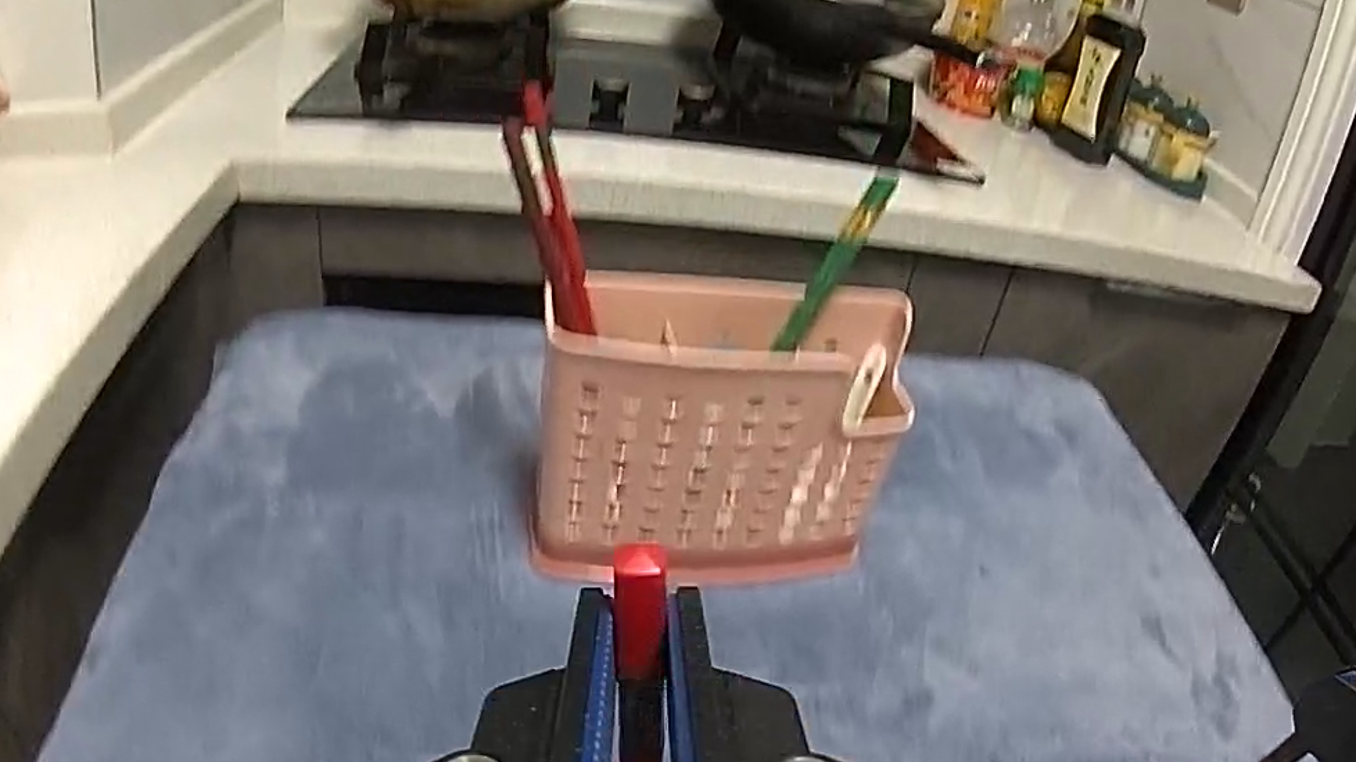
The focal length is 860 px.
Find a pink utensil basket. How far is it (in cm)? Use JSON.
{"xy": [687, 437], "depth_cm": 39.4}
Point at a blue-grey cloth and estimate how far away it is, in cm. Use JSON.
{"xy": [1033, 643], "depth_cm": 43.7}
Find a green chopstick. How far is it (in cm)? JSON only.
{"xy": [863, 218], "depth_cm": 40.8}
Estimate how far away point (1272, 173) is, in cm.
94.5
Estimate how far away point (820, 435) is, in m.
0.40
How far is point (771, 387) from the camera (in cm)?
38.1
